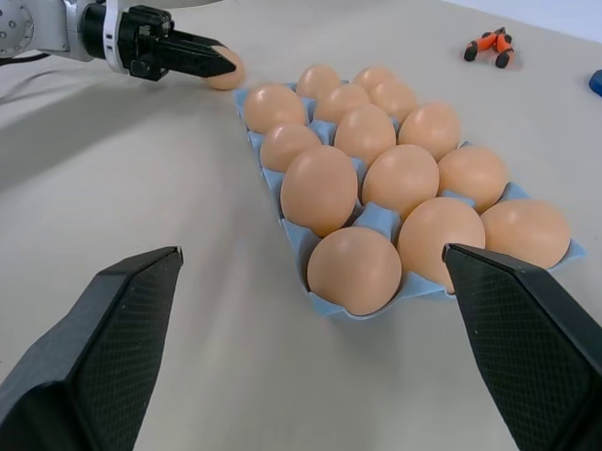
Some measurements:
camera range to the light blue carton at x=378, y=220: 0.198 m
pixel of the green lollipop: Not in view
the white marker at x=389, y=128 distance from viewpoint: White marker not found
